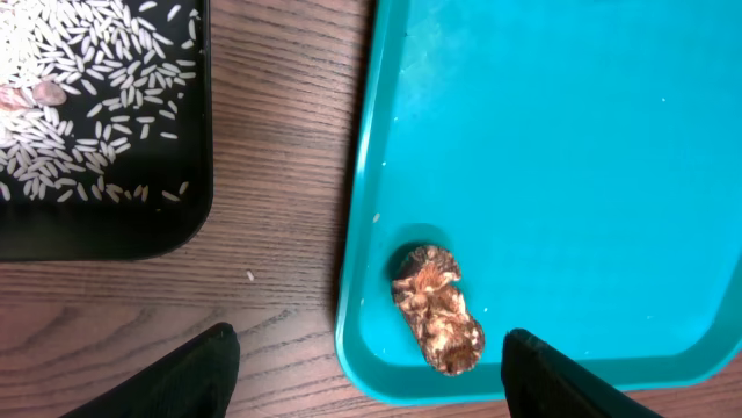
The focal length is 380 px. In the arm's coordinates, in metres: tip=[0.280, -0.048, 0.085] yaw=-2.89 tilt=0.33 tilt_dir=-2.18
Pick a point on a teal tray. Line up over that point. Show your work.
Teal tray: at (550, 146)
Where the gripper would land: (321, 234)
Error right in the picture ≈ 0.123 m
Error up in the picture ≈ 0.042 m
Picture right, in the arm's axes = (cos(yaw), sin(yaw)) = (cos(-2.89), sin(-2.89)) = (-0.969, -0.249)
Picture up, in the arm's axes = (-sin(yaw), cos(yaw)) = (0.249, -0.969)
Move = error right · picture right + error up · picture up = 0.123 · (-0.969, -0.249) + 0.042 · (0.249, -0.969) = (-0.109, -0.071) m
New position = tip + move = (0.280, -0.048) + (-0.109, -0.071) = (0.171, -0.119) m
Distance to move = √((-0.109)² + (-0.071)²) = 0.130 m
Lined up already (within 0.02 m)? 0.130 ≥ 0.02, so no
